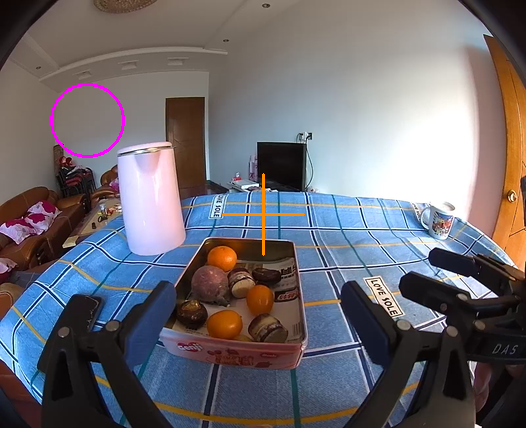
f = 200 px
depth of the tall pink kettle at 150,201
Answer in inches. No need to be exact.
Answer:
13
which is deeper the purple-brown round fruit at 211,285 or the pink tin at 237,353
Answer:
purple-brown round fruit
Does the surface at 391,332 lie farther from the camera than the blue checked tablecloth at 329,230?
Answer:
Nope
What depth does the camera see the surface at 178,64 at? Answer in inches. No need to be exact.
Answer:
110
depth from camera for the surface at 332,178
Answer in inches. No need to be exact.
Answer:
64
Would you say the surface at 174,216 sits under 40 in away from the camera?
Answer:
Yep
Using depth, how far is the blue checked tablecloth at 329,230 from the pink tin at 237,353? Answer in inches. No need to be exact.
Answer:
15
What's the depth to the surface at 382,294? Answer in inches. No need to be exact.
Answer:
10
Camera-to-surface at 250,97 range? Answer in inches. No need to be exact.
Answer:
94
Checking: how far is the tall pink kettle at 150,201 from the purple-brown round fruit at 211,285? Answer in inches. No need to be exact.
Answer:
8
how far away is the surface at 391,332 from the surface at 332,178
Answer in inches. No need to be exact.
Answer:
68
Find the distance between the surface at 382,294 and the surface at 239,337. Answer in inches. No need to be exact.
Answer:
9
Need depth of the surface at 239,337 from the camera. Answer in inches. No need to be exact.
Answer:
7
